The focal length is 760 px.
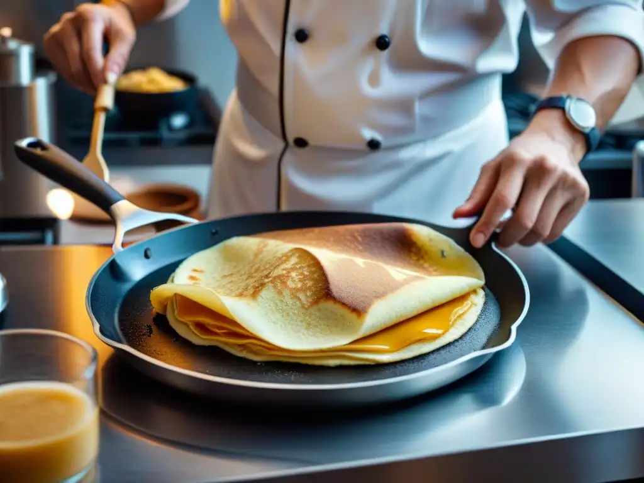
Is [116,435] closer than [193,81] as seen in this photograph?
Yes

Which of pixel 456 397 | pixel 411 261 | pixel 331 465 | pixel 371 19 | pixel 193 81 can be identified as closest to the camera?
pixel 331 465

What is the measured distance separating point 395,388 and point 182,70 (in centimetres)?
241

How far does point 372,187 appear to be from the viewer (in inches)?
57.6

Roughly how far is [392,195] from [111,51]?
1.93 ft

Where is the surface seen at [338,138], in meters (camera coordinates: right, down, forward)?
(0.03, -0.19, 1.43)

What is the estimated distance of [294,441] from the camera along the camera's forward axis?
27.3 inches

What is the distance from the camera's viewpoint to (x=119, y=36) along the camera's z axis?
142cm

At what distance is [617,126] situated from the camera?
2.74 m

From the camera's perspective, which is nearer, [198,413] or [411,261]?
[198,413]

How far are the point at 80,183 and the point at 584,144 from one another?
29.7 inches

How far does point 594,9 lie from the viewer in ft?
4.21

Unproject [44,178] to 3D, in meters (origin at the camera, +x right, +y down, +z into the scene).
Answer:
(-0.84, -0.19, 2.31)

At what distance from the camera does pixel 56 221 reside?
7.41 ft

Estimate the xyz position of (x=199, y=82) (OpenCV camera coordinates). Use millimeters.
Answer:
(-473, -614, 2916)

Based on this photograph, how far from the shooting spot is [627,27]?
4.09 feet

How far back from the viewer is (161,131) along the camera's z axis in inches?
93.3

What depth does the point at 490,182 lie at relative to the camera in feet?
3.44

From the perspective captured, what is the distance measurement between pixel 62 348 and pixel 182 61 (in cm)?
240

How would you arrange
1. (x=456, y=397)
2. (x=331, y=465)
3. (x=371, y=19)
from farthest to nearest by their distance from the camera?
(x=371, y=19) → (x=456, y=397) → (x=331, y=465)

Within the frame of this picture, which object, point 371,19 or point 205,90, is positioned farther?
point 205,90

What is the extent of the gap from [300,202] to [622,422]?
0.88m

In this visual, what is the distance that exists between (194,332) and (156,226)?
39 centimetres
